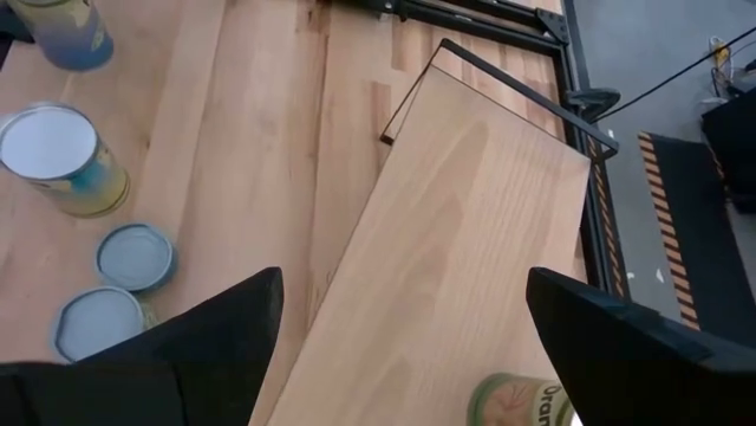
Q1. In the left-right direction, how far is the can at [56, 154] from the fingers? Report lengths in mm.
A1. Left 264 mm

